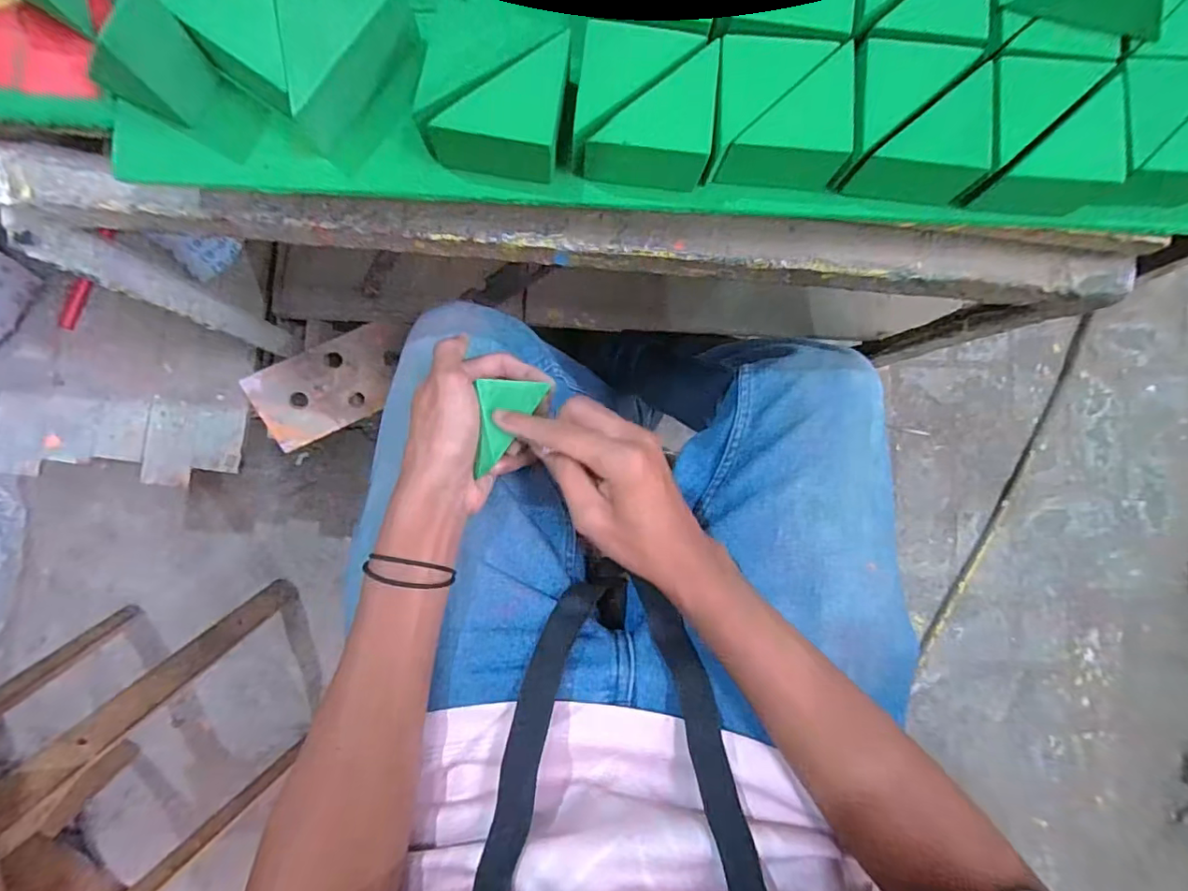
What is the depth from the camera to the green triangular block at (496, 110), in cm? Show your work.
Edges: (549, 40), (548, 182)
True span across the line of sight ~ 6.7 cm
Span in pixels = sqrt((549 - 548)**2 + (182 - 40)**2) = 142 px
Focal length ~ 540 px
Distance from the camera = focal length * true span / span in pixels = 540 * 6.7 / 142 = 25.5 cm
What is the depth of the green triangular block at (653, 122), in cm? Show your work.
Edges: (692, 57), (692, 190)
True span across the line of sight ~ 6.3 cm
Span in pixels = 190 - 57 = 133 px
Distance from the camera = focal length * true span / span in pixels = 540 * 6.3 / 133 = 25.6 cm
